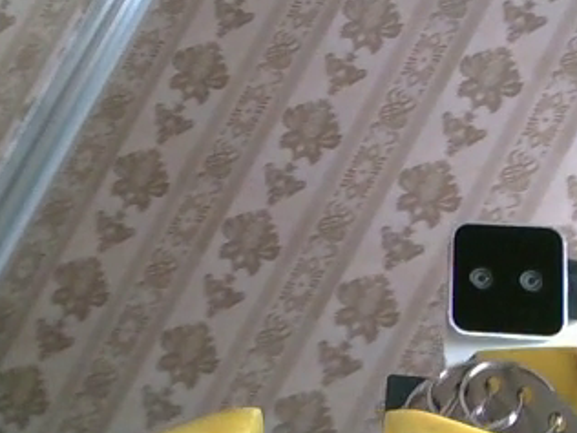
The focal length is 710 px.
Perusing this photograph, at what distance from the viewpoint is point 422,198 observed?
0.735 metres

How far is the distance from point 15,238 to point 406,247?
430 mm

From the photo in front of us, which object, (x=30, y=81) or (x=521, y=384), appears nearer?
(x=521, y=384)

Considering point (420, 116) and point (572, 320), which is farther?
point (420, 116)

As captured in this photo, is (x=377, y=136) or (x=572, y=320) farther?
(x=377, y=136)

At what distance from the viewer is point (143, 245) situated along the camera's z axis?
2.568ft

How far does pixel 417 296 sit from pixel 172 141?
1.023 feet

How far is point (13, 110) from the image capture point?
29.69 inches

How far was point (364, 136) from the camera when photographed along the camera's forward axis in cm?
74.9

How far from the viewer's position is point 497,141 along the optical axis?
2.380 feet

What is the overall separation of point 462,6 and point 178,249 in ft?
1.314

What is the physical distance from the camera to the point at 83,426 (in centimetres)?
78.1

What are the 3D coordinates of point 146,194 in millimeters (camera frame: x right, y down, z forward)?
(-154, -25, 786)

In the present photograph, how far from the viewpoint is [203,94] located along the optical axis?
782 millimetres

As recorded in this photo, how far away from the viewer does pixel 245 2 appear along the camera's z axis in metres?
0.781

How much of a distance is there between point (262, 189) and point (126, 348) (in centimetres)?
22.4

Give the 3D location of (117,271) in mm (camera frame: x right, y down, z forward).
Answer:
(-185, 59, 786)

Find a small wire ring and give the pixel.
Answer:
[506, 399]
